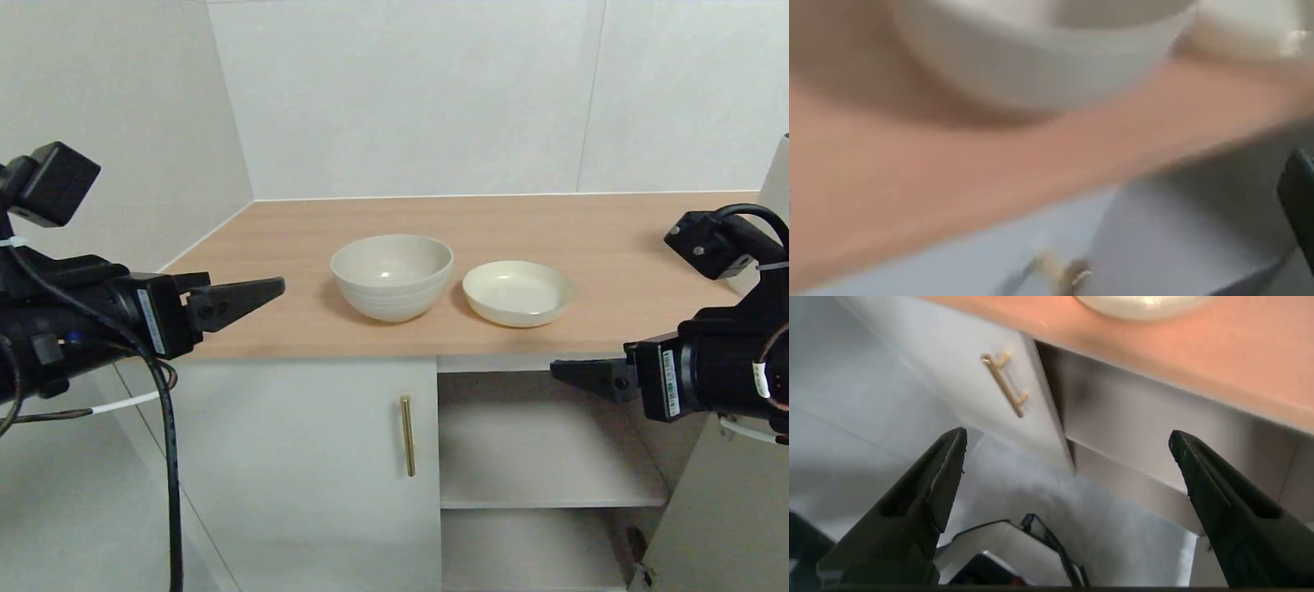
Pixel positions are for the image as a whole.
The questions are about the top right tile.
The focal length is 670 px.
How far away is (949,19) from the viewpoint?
0.275m

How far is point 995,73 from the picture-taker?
11.23 inches

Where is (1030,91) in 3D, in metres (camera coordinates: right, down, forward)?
(-0.010, -0.024, 0.290)

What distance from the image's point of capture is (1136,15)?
1.175ft

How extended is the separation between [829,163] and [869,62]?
0.072m

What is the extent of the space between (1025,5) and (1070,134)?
101 mm

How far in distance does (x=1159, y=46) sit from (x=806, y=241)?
16.2 centimetres

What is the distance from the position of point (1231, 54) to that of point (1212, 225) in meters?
0.459

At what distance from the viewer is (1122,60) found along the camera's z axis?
11.11 inches

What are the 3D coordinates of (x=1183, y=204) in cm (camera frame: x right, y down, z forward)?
(15.8, 6.9, 82.5)

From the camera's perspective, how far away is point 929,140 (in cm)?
28.7

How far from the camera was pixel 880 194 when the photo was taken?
0.849ft

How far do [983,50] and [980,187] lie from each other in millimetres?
56

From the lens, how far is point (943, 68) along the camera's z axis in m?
0.301

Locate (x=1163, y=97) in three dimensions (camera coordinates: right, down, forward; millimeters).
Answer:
(55, -25, 345)

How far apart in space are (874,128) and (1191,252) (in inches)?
21.94

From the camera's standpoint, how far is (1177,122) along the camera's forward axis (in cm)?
33.3

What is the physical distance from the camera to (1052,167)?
0.291 meters
